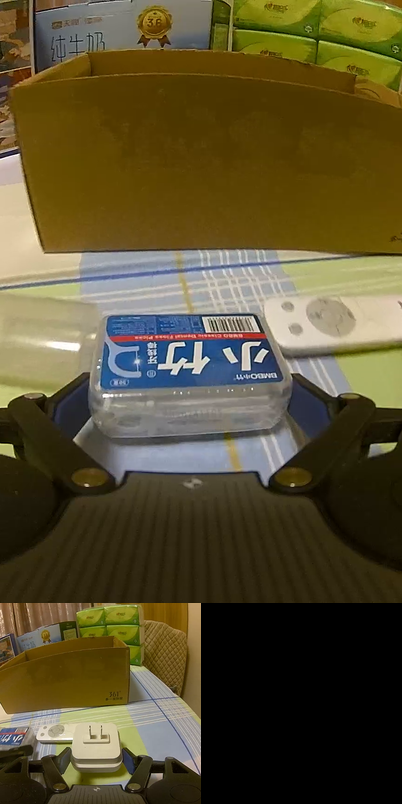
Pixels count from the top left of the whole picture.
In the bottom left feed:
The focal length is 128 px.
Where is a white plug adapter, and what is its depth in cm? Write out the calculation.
Location: (96, 746)
Edge pixels: (71, 747), (121, 747)
Span in the image = 121 − 71 = 50 px
Actual span ≈ 5.0 cm
Distance from the camera = focal length × actual span / span in the image = 128 × 5.0 / 50 = 12.8 cm
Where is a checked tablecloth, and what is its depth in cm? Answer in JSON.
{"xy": [173, 729], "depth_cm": 21.0}
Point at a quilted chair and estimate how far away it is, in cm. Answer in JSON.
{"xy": [165, 653], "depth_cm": 56.7}
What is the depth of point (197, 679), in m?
0.585
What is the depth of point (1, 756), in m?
0.112
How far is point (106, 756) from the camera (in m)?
0.116
